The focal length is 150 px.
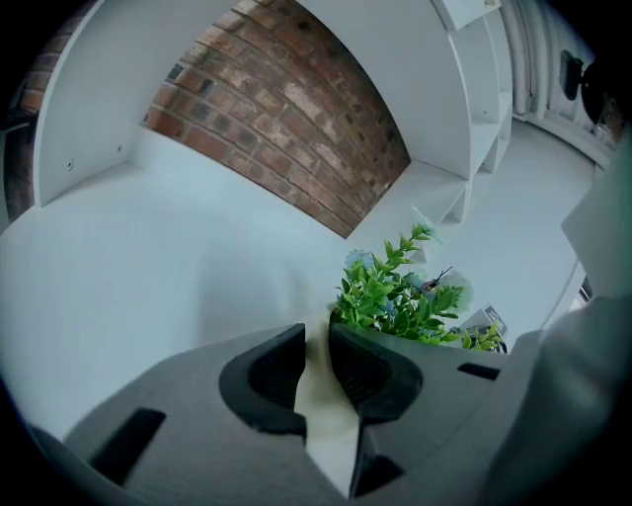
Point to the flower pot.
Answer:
(317, 393)

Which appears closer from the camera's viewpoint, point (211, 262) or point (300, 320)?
point (211, 262)

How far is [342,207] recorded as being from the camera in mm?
586

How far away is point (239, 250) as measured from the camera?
238 millimetres

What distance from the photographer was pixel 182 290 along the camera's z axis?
4.88 inches

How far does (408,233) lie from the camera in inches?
16.69

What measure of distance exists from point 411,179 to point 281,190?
1.506 feet

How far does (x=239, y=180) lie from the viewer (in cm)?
30.9

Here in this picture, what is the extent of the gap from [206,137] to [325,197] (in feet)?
1.34

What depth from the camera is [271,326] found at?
0.17 m

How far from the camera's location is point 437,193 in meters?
0.38

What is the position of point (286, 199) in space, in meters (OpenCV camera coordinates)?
(-0.097, -0.173, 0.467)

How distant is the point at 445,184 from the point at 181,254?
2.179ft

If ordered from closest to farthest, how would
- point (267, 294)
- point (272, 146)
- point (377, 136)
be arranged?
point (267, 294) → point (272, 146) → point (377, 136)

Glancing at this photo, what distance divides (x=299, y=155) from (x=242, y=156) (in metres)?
0.16

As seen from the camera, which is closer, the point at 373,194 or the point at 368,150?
the point at 368,150

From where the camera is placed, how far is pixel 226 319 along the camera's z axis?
139 mm

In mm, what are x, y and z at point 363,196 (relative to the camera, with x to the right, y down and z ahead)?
(202, -238, 596)
